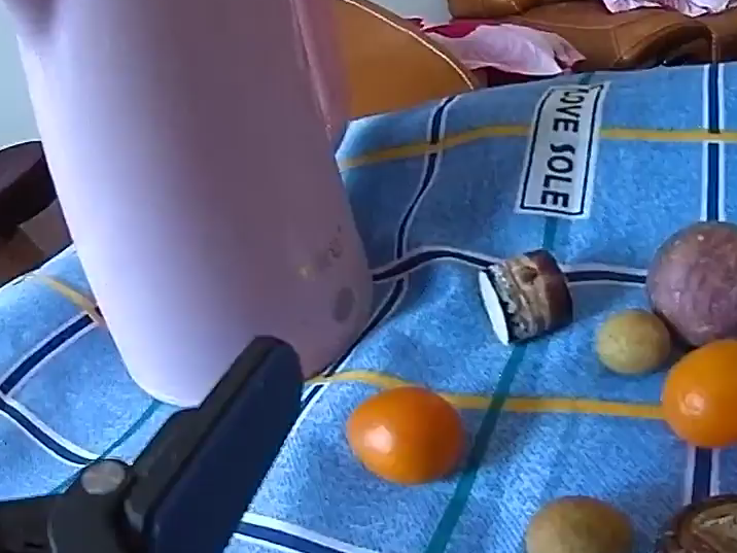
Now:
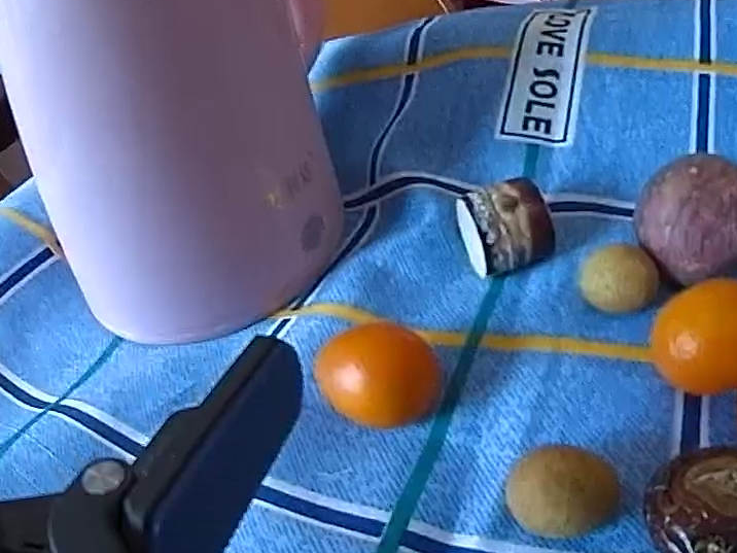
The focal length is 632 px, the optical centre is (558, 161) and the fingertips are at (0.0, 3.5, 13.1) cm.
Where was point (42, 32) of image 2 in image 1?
[83, 113]
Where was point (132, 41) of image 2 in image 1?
[171, 126]
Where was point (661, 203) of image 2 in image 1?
[671, 270]
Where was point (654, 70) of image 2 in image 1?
[665, 142]
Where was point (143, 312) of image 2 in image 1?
[180, 374]
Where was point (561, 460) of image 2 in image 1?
[577, 510]
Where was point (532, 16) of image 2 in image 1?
[548, 94]
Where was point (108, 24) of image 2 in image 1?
[148, 110]
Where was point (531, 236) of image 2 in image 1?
[550, 305]
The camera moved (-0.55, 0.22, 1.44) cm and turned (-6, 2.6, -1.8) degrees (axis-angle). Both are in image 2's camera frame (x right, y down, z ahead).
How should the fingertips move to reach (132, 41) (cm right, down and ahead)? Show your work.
Match in image 1: (171, 126)
Lens distortion: too large to triangulate
Depth ≈ 16.8 cm
Right of the camera ≈ -13.8 cm
Down from the camera ≈ -3.9 cm
Offset = (right, down, depth) − fingertips = (-13.8, -3.9, 16.8) − (0.0, 3.5, 13.1) = (-13.8, -7.4, 3.7) cm
Between the fingers? no
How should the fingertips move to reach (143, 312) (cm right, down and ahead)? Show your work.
Match in image 1: (180, 374)
Lens distortion: too large to triangulate
Depth ≈ 20.4 cm
Right of the camera ≈ -16.3 cm
Down from the camera ≈ 5.9 cm
Offset = (right, down, depth) − fingertips = (-16.3, 5.9, 20.4) − (0.0, 3.5, 13.1) = (-16.3, 2.4, 7.3) cm
Between the fingers? no
